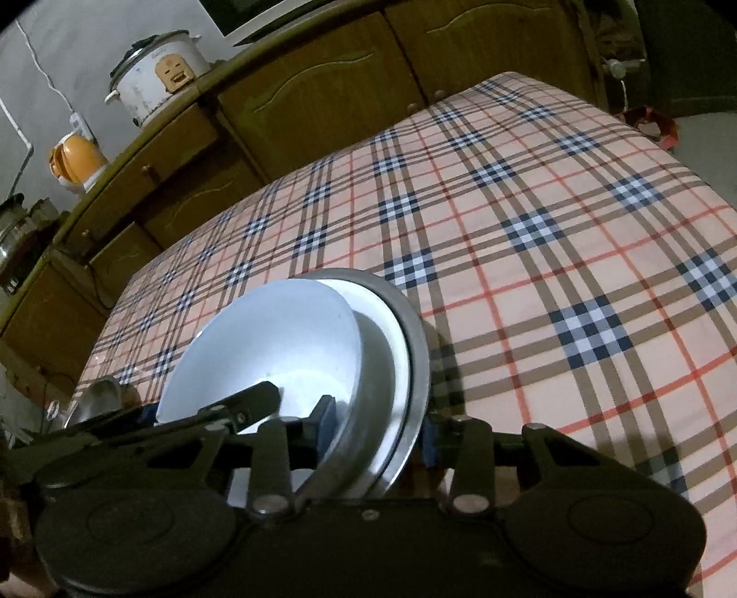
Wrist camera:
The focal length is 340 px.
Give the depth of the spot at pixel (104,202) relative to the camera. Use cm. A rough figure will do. 74 cm
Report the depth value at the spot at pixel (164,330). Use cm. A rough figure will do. 43 cm
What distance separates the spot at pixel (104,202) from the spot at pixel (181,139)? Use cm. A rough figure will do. 35 cm
